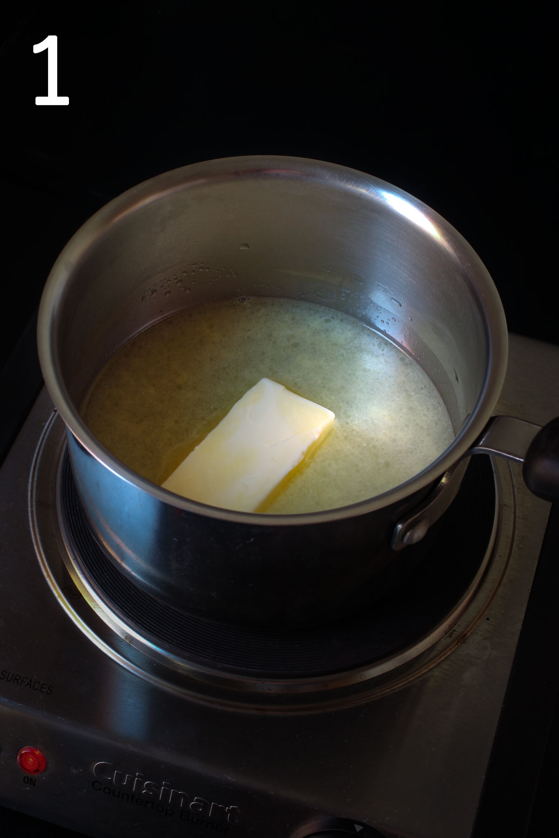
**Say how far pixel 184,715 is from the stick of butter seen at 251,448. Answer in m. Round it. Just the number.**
0.13

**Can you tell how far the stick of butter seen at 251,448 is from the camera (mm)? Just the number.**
557

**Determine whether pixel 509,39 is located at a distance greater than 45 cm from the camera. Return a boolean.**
true

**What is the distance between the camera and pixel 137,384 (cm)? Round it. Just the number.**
59

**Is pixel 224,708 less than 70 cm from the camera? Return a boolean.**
true

